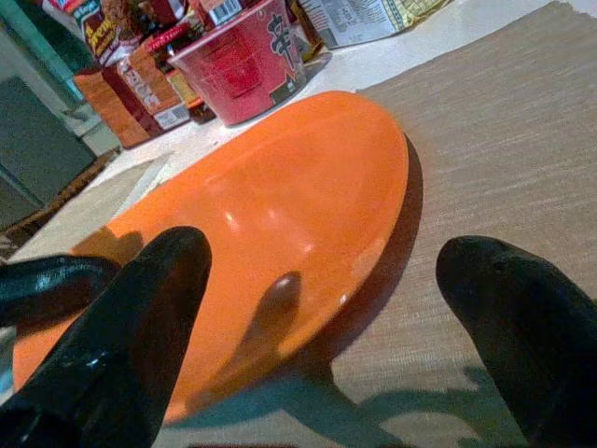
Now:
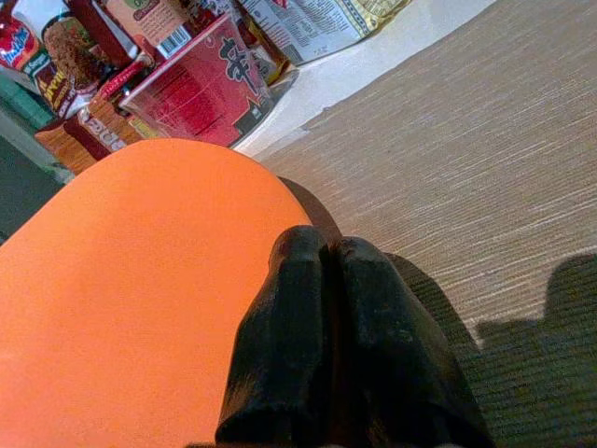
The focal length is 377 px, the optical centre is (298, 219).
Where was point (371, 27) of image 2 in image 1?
[406, 24]
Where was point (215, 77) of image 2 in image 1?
[260, 48]
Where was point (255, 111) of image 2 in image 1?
[290, 85]
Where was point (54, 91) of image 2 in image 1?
[99, 38]
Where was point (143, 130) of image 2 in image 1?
[179, 87]
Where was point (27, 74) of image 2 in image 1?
[75, 18]
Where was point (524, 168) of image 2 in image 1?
[516, 150]
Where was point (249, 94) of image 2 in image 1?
[287, 68]
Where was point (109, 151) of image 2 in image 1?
[141, 104]
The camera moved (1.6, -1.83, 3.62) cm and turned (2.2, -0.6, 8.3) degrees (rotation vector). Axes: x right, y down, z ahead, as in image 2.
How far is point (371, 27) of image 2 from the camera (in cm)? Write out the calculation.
Same point in image 1: (406, 24)
Lens distortion: small
Corrected for the turn = (406, 24) rotated by (-2.2, 0.6, -8.3) degrees = (380, 28)
Shift in x = 380 - 371 = 9 px, too small to triangulate
Depth: about 30.9 cm
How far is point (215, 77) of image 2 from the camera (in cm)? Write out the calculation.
Same point in image 1: (260, 48)
Lens distortion: small
Corrected for the turn = (260, 48) rotated by (-2.2, 0.6, -8.3) degrees = (242, 72)
Shift in x = 242 - 215 = 27 px
Pixels from centre = 242 - 298 = -56 px
Depth = (focal length * move right - pixels from centre * move ahead) / shift = (377 * 1.6 - (-56) * 3.62) / 27 = (603.2 - (-202.72)) / 27 = 805.92 / 27 = 29.8 cm
